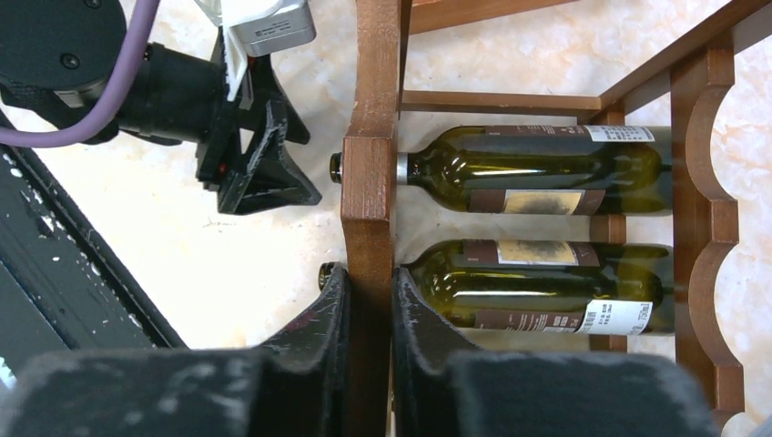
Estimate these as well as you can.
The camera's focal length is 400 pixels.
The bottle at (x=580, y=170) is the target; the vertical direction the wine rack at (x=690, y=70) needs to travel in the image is down.
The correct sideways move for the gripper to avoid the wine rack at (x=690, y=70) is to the left.
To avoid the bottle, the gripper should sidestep left.
